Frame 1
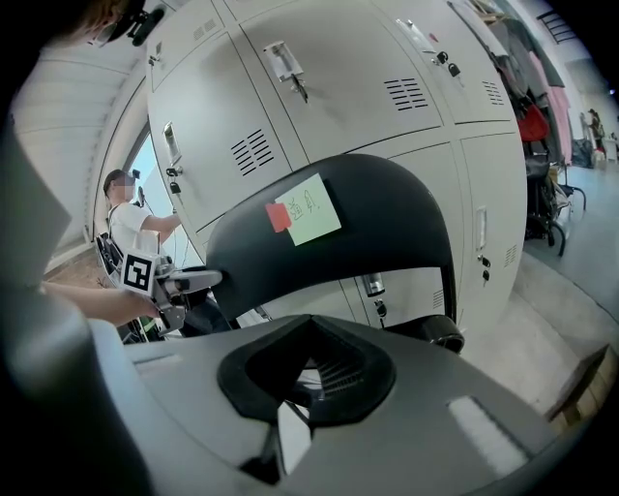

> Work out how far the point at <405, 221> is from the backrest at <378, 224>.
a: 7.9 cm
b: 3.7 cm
b: 3.7 cm
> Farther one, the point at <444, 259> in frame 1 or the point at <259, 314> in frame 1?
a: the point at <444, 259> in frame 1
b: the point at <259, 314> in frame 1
b: the point at <259, 314> in frame 1
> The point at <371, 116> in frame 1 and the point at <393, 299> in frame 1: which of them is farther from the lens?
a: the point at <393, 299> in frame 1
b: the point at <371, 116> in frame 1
a: the point at <393, 299> in frame 1
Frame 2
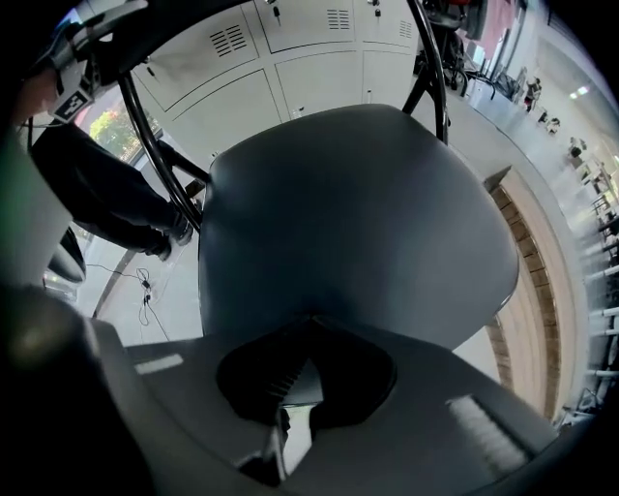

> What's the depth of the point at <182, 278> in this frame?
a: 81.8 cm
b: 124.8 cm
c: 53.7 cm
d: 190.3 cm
c: 53.7 cm
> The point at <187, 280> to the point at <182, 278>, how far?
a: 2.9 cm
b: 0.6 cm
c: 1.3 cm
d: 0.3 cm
a: 2.9 cm
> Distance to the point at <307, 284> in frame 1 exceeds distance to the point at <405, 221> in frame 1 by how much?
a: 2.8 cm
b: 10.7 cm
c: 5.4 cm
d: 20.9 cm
c: 5.4 cm
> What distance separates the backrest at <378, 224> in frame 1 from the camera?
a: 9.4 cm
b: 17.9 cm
b: 17.9 cm
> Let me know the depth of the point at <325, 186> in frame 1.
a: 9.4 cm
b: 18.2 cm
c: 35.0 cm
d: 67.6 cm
b: 18.2 cm
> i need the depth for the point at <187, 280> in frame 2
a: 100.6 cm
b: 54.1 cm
b: 54.1 cm
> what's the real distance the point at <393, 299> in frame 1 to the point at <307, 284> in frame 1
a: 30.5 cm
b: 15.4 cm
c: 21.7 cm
c: 21.7 cm
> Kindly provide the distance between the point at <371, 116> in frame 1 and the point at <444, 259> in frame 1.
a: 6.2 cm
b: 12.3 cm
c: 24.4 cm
c: 24.4 cm
